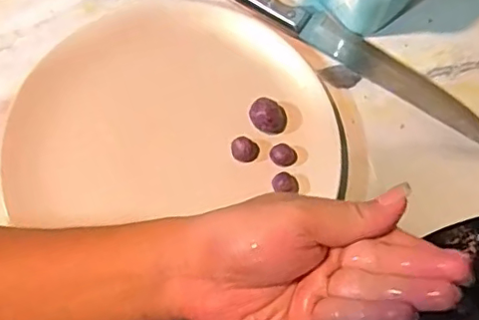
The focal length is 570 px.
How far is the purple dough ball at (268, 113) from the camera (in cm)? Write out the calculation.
Edges: (248, 116), (287, 116)
Physical size: about 3.0 cm
Size in the image = 287 - 248 = 39 px
Distance from the camera = focal length * physical size / size in the image = 570 * 3.0 / 39 = 43.8 cm
